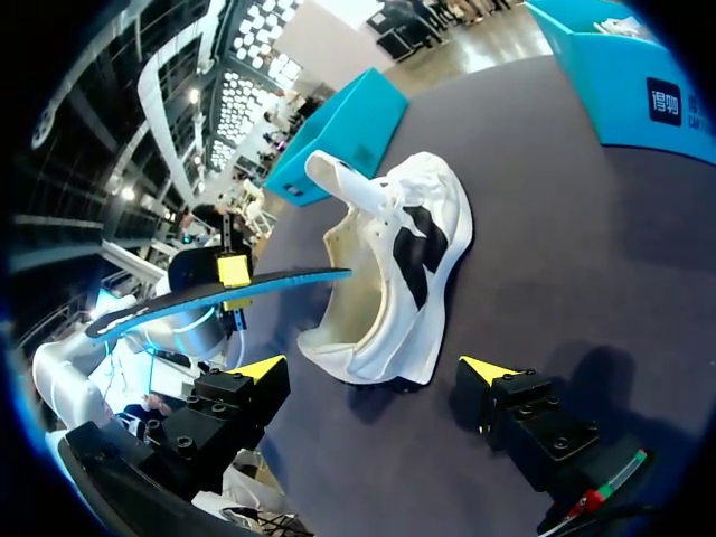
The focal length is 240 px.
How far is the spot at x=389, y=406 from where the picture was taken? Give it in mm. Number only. 232
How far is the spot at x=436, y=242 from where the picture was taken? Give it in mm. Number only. 219
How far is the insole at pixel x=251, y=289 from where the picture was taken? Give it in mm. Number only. 148
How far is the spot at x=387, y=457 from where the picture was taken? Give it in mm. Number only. 204
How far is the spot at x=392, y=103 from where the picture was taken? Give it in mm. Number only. 460
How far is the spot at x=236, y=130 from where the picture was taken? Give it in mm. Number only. 5036
